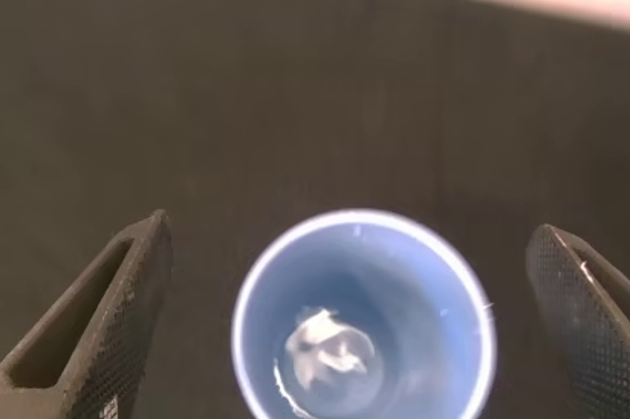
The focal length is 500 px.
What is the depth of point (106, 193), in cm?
26.9
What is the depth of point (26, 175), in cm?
27.0
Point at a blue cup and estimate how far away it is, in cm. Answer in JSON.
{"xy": [364, 328], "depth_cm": 24.3}
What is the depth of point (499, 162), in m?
0.291
